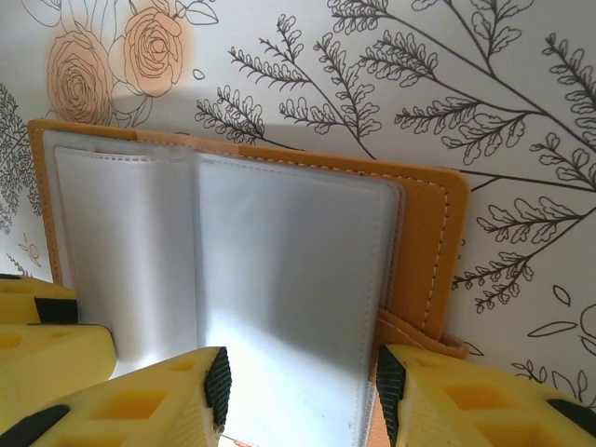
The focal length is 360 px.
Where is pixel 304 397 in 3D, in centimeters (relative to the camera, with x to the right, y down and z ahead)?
(0.1, 4.9, 10.3)

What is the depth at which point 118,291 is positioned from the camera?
0.360 feet

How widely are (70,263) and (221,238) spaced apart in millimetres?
73

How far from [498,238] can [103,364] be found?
0.115m

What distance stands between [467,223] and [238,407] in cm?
9.2

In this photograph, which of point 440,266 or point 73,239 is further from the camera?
point 73,239

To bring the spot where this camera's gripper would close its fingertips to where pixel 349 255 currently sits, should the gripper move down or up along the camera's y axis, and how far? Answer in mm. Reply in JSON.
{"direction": "up", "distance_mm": 28}

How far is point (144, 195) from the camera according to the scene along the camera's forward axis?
0.334ft

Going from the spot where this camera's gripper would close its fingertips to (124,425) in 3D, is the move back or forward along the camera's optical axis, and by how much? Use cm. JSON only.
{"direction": "back", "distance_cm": 3.6}

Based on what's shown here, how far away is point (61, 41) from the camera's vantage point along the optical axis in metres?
0.133

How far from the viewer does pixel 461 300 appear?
87 mm

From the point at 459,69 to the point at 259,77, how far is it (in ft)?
0.166

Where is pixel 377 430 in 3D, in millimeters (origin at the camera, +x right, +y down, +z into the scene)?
(22, 58, 101)

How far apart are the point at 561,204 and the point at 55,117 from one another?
0.172 metres

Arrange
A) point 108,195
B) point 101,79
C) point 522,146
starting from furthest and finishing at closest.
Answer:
point 101,79 → point 108,195 → point 522,146

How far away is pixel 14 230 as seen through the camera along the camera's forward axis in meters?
0.181

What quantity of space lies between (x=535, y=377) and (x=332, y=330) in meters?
0.048

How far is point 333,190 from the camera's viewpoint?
82 millimetres

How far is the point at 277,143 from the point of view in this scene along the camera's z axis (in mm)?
100

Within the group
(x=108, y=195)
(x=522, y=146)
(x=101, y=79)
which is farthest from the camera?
(x=101, y=79)

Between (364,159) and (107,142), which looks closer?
(364,159)

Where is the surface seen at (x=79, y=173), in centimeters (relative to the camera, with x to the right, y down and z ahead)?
(-6.5, -1.5, 10.6)

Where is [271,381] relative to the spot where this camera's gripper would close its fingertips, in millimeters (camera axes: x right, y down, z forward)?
(-10, 11, 15)

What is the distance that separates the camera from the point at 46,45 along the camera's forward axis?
0.137 m

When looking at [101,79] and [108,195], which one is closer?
[108,195]

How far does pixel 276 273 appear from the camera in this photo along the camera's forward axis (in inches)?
3.79

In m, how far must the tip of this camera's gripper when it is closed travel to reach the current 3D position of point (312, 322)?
0.010
